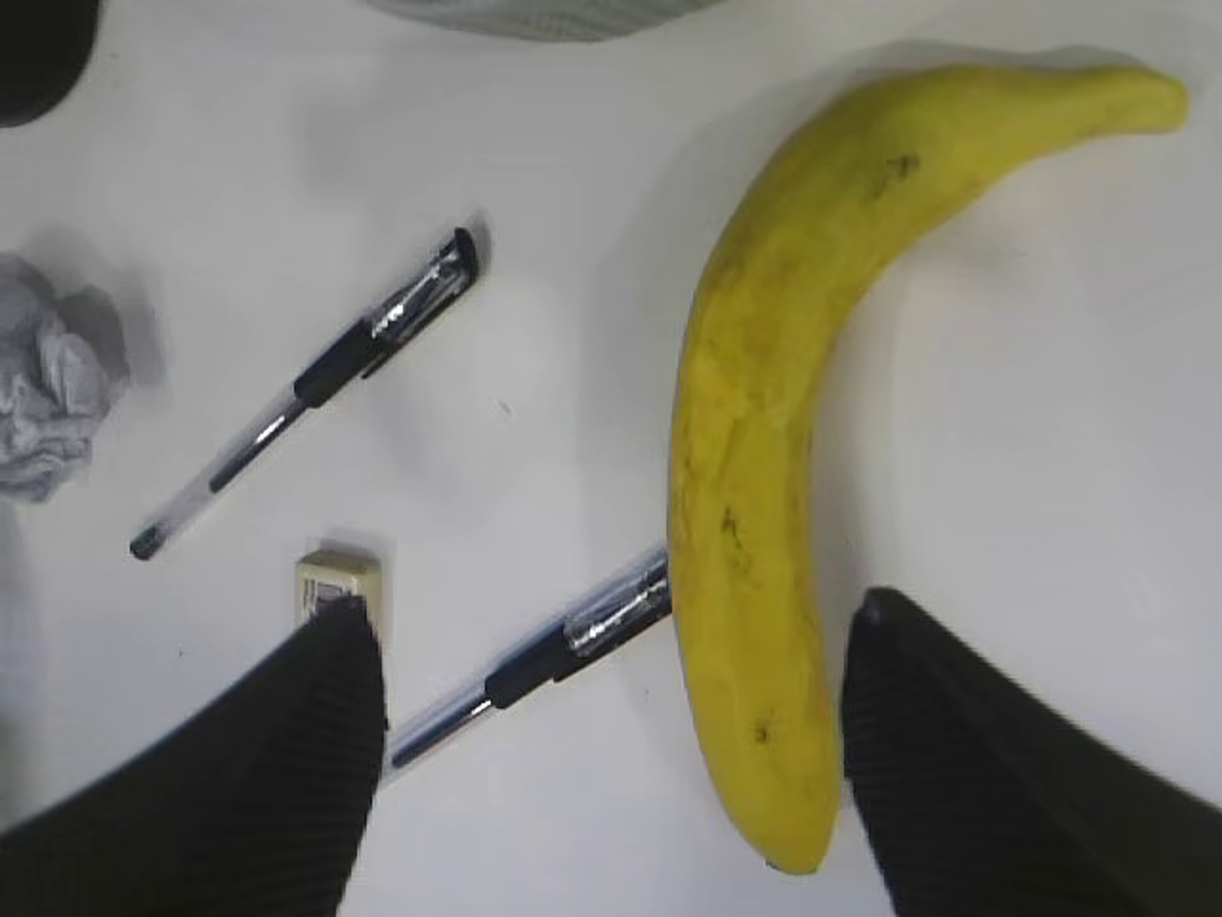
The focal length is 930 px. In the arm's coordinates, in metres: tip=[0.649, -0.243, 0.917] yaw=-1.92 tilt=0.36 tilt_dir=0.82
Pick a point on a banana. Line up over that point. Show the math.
Banana: at (909, 148)
Where the gripper would land: (728, 435)
Error right in the image ~ 0.030 m
Error up in the image ~ 0.058 m
Image right, in the arm's axes = (cos(yaw), sin(yaw)) = (cos(-1.92), sin(-1.92)) = (-0.342, -0.940)
Image up, in the arm's axes = (-sin(yaw), cos(yaw)) = (0.940, -0.342)
Move = error right * image right + error up * image up = 0.030 * (-0.342, -0.940) + 0.058 * (0.940, -0.342) = (0.044, -0.048) m
Goal = tip + move = (0.649, -0.243) + (0.044, -0.048) = (0.693, -0.291) m
Distance to move = sqrt(0.044**2 + (-0.048)**2) = 0.065 m
Already lined up (within 0.02 m)? 0.065 >= 0.02, so no
